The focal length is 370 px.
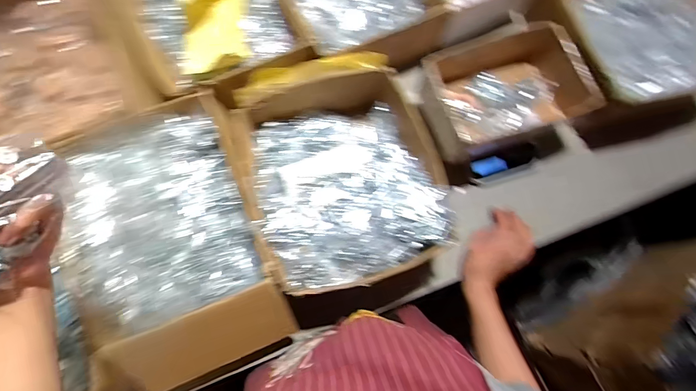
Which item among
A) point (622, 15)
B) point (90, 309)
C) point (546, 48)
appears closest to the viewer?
point (90, 309)

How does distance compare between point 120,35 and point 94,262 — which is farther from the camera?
point 120,35

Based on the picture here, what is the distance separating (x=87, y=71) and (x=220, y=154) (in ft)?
0.90

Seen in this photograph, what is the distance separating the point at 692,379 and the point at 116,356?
884mm

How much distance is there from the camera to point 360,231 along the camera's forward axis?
527 millimetres

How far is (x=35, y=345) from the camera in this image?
0.32m

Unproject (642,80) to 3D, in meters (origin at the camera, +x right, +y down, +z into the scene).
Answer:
(0.532, -0.208, 0.660)

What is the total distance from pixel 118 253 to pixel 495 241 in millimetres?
576

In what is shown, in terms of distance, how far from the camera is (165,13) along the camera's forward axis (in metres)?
0.68

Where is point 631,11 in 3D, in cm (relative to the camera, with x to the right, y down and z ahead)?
(60.8, -39.4, 78.3)

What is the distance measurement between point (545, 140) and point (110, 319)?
74.2cm

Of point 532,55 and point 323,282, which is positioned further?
point 532,55

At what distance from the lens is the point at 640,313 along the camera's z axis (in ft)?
2.41

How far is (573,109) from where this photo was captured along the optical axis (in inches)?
24.94

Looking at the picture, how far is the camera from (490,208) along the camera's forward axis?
2.119 ft

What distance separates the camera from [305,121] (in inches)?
25.29

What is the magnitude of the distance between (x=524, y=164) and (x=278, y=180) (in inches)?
17.59

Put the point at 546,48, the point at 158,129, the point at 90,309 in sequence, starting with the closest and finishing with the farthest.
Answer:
1. the point at 90,309
2. the point at 158,129
3. the point at 546,48

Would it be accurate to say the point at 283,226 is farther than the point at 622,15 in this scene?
No

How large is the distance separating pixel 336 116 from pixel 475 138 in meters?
0.26

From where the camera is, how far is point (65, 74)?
0.60 m

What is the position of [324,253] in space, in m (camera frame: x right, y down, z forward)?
(-0.033, 0.082, 0.519)

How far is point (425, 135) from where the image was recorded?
0.56 metres
